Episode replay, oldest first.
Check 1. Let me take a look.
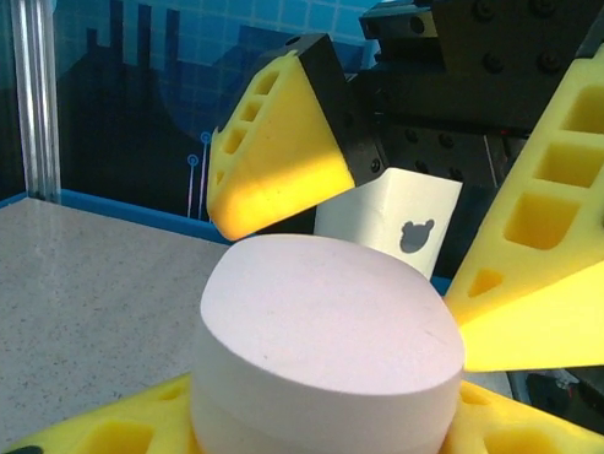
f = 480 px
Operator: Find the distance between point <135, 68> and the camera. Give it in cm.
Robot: 70.9 cm
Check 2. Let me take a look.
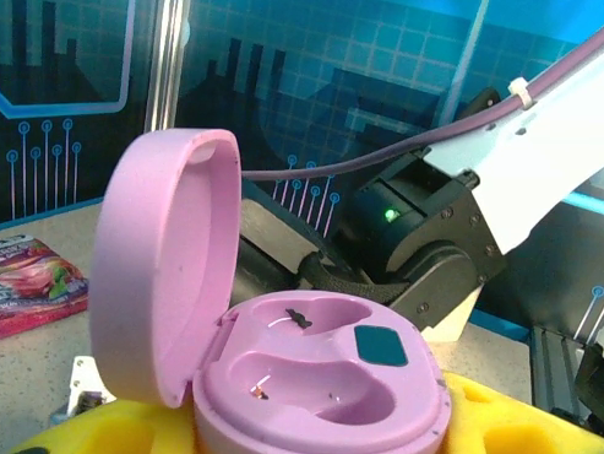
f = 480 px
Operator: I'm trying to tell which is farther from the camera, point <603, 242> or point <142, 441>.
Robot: point <603, 242>
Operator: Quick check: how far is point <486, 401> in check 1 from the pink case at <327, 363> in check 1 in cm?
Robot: 3.4 cm
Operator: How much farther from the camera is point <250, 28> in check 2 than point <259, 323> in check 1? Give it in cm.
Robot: 73.9 cm
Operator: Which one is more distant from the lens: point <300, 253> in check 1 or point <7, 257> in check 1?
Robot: point <7, 257> in check 1
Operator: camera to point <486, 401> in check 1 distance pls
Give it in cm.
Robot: 7.5 cm
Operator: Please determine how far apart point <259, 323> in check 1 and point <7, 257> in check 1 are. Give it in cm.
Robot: 62.6 cm
